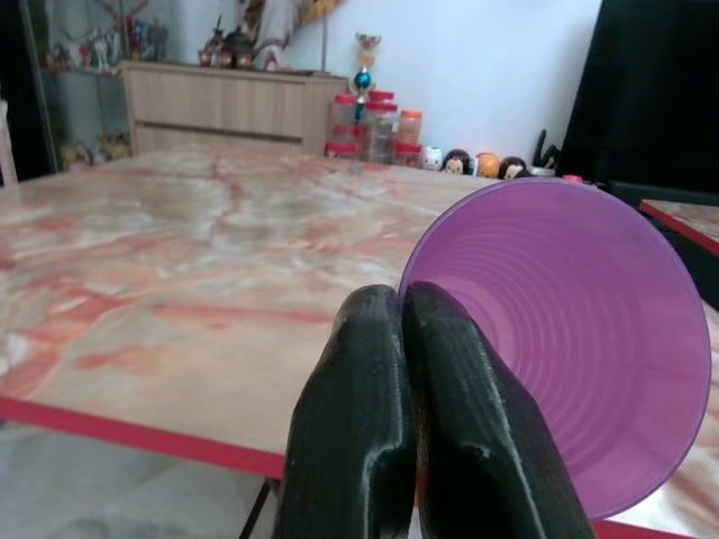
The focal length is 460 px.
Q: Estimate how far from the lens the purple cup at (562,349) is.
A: ~13.5 cm.
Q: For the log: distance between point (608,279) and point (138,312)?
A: ~33.7 cm.
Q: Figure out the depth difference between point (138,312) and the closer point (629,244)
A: ~24.7 cm.
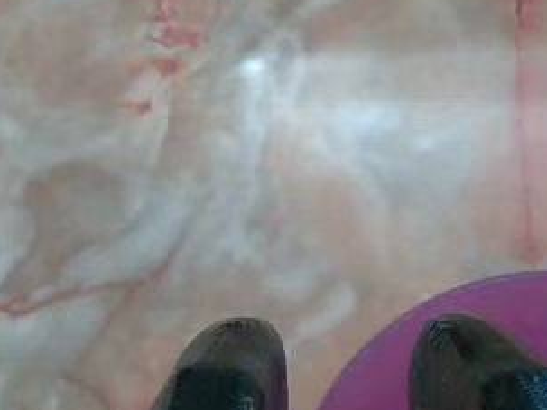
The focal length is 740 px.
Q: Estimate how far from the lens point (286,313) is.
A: ~23.6 cm.
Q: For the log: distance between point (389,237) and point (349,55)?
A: ~8.8 cm.
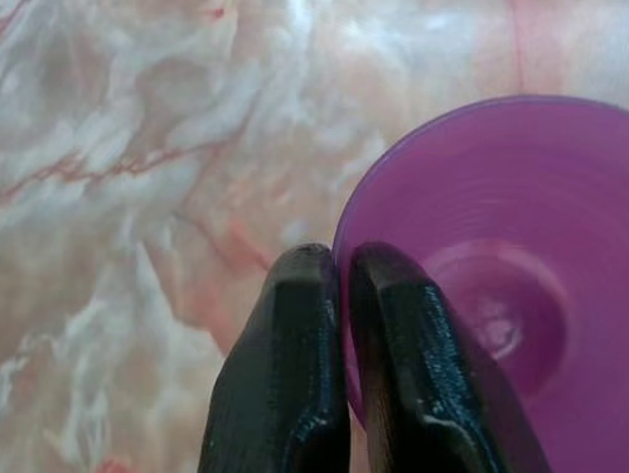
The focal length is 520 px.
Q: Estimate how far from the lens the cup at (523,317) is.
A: ~15.4 cm.
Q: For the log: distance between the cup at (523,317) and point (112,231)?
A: ~21.1 cm.
